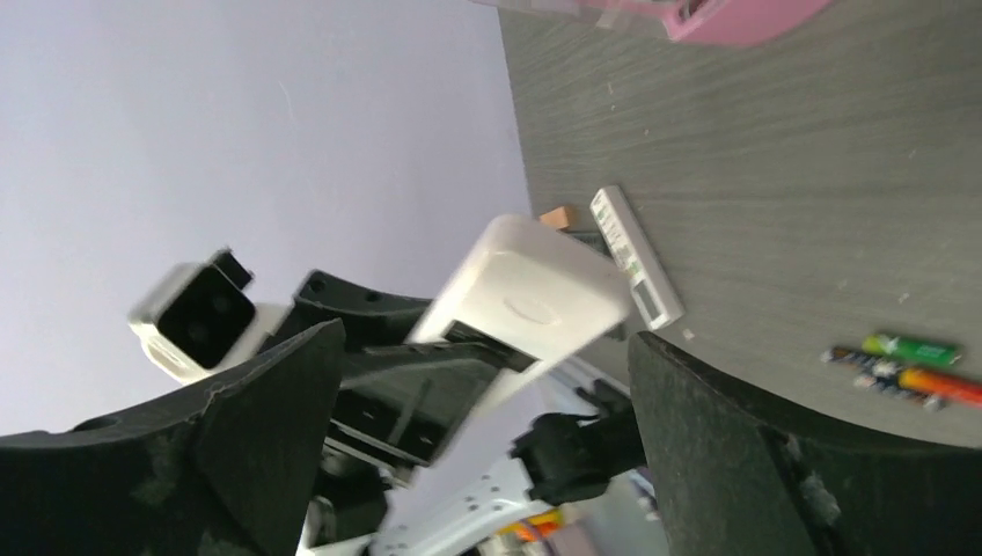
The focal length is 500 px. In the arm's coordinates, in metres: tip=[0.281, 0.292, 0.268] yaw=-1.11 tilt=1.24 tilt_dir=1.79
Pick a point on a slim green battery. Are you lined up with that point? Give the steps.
Slim green battery: at (925, 352)
Going straight down, the gripper lands at: (598, 307)
Offset right in the image: about 0.004 m
Offset up in the image: about -0.088 m
Image right, in the arm's axes = (cos(yaw), sin(yaw)) = (cos(-1.11), sin(-1.11)) = (0.445, -0.896)
Image up, in the arm's axes = (-sin(yaw), cos(yaw)) = (0.896, 0.445)
Move = offset right * image right + offset up * image up = 0.004 * (0.445, -0.896) + (-0.088) * (0.896, 0.445) = (-0.077, -0.043) m
New position = tip + move = (0.281, 0.292) + (-0.077, -0.043) = (0.204, 0.249) m
Length of the move = sqrt((-0.077)^2 + (-0.043)^2) = 0.088 m
Lined up (within 0.02 m)? 0.088 >= 0.02, so no
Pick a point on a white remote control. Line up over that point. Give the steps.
White remote control: at (659, 306)
Going straight down, the gripper lands at: (598, 307)
Offset right in the image: about -0.176 m, ignoring height (the point only appears right of the landing spot because of the viewpoint)
Offset up in the image: about -0.196 m
Image right, in the arm's axes = (cos(yaw), sin(yaw)) = (cos(-1.11), sin(-1.11)) = (0.445, -0.896)
Image up, in the arm's axes = (-sin(yaw), cos(yaw)) = (0.896, 0.445)
Move = offset right * image right + offset up * image up = -0.176 * (0.445, -0.896) + (-0.196) * (0.896, 0.445) = (-0.254, 0.070) m
New position = tip + move = (0.281, 0.292) + (-0.254, 0.070) = (0.027, 0.362) m
Length of the move = sqrt((-0.254)^2 + 0.070^2) = 0.263 m
Lined up to begin with (within 0.02 m)? 0.263 >= 0.02, so no
